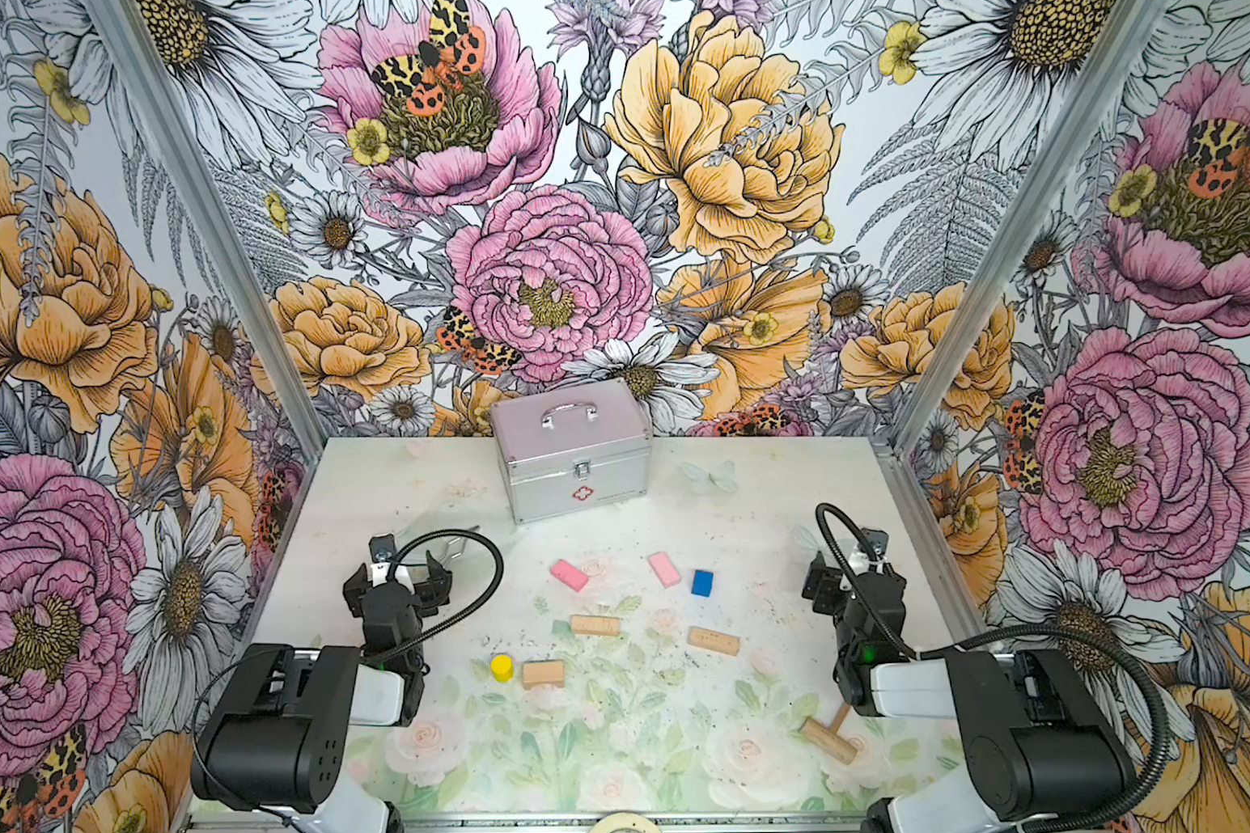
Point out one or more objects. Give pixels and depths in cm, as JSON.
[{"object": "hot pink rectangular block", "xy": [565, 572], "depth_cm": 103.1}, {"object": "natural wood block", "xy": [582, 623], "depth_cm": 96.7}, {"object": "natural wood block", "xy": [726, 643], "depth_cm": 94.7}, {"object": "yellow cylinder block", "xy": [502, 668], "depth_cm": 90.5}, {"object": "wooden toy mallet", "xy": [826, 738], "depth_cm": 84.3}, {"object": "short natural wood block", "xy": [548, 673], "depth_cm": 90.2}]
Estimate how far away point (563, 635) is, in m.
0.967
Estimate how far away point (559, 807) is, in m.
0.809
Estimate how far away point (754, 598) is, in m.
1.014
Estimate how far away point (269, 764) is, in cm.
45.2
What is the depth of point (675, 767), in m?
0.845
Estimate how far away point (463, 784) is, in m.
0.824
